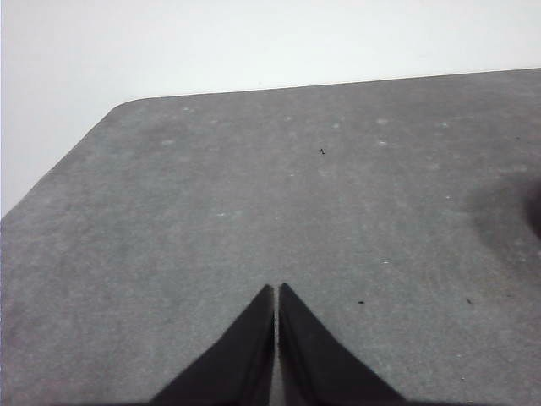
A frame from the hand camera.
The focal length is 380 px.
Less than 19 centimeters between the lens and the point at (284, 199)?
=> no
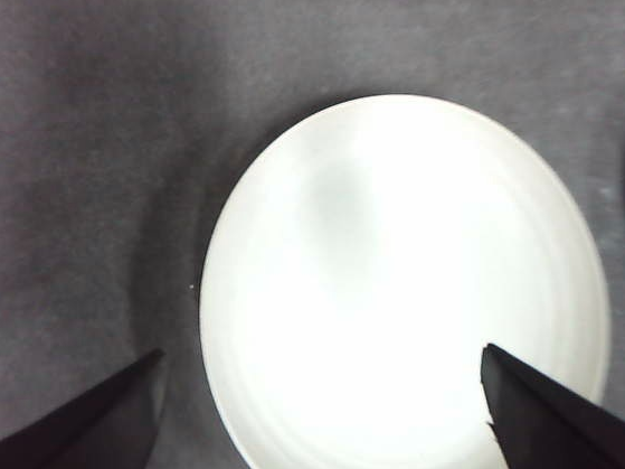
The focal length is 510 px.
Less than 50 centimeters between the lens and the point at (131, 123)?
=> yes
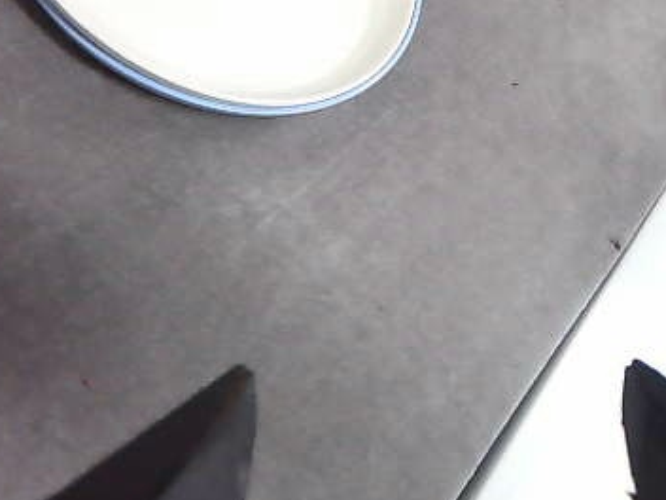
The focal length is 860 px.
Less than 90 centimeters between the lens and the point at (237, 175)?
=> yes
